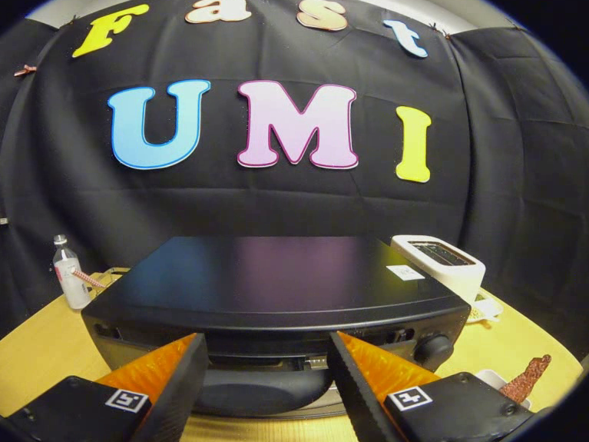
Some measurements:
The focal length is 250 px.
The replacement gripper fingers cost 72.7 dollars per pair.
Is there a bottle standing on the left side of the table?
Yes, there is a bottle on the left side of the table.
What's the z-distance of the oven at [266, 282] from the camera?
21.2 cm
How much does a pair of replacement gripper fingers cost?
72.7 dollars
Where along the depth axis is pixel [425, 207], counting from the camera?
83.5 cm
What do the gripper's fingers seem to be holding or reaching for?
The fingers are at the dark handle on the front of the black box-shaped appliance, though it isn't clear whether they are gripping it.
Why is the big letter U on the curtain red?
The letter U is actually blue, not red.
